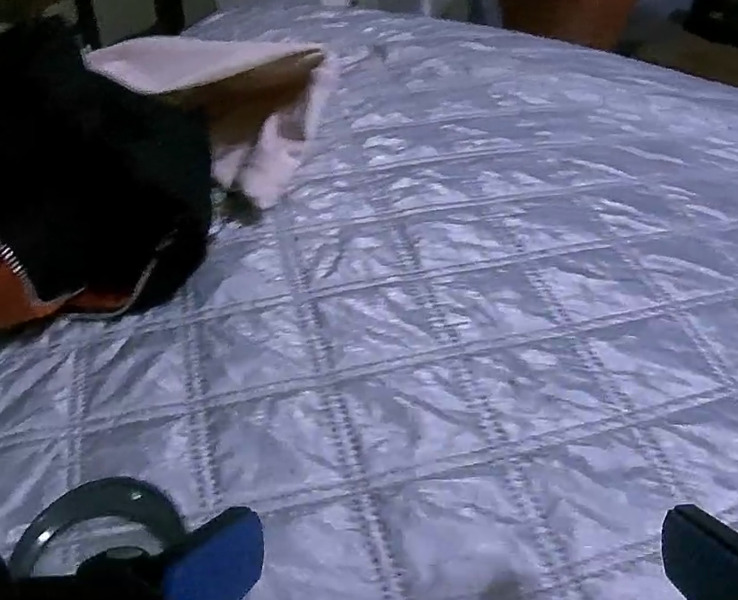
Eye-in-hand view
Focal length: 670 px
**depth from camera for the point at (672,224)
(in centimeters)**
32.8 cm

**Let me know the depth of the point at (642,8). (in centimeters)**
116.6 cm

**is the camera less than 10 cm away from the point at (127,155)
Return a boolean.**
false

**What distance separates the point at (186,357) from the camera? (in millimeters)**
272 mm

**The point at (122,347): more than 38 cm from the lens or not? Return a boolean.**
false

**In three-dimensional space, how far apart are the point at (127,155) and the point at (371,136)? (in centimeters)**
20.2 cm

